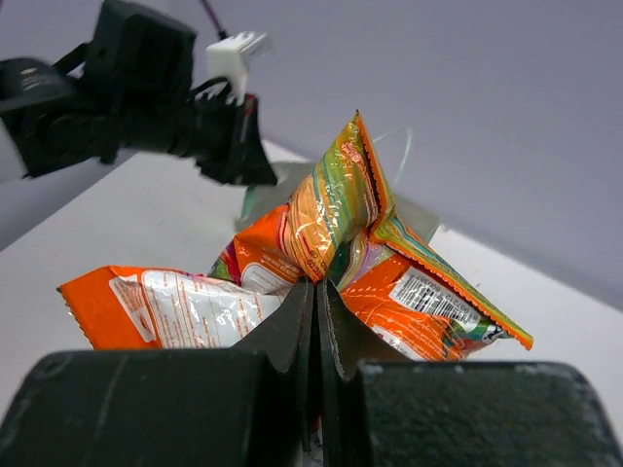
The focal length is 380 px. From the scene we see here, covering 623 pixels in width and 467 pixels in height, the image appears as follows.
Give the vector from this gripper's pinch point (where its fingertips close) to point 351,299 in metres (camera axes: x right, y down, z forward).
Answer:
(0.015, 0.007, 0.009)

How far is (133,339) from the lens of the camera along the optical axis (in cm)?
14.1

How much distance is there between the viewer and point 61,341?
57.3 centimetres

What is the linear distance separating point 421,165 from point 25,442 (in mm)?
743

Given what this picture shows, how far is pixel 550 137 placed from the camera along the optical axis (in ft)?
1.85

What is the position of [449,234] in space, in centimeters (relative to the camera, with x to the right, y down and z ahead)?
(25.8, -0.9, 75.9)

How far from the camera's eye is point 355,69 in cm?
65.0

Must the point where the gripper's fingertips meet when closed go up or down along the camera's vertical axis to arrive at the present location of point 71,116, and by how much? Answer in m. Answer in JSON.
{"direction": "up", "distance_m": 0.106}

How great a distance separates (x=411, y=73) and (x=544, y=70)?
0.616 feet

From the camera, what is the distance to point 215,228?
2.363ft

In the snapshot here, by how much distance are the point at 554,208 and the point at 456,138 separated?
0.20 metres

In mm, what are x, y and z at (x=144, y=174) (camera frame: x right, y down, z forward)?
(-361, -134, 787)

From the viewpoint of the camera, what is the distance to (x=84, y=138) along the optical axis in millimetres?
286

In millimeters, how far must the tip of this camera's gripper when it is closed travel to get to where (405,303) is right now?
39

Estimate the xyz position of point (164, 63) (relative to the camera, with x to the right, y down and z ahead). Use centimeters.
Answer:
(-12.5, -14.2, 30.6)

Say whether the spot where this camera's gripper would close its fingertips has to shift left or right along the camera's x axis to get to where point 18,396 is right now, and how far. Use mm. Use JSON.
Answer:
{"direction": "left", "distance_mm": 23}

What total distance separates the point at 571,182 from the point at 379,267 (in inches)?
22.90

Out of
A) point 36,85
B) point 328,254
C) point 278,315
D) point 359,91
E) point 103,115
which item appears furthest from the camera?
point 359,91

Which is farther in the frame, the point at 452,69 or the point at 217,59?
the point at 452,69

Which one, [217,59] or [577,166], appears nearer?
[217,59]

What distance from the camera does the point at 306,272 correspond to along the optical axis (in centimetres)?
13.9

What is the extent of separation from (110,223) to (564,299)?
2.782ft

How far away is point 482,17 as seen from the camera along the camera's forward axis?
499mm

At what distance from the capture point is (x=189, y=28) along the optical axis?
1.017 feet

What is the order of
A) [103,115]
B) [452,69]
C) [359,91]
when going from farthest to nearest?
1. [359,91]
2. [452,69]
3. [103,115]

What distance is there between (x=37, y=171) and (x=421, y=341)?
0.29 metres
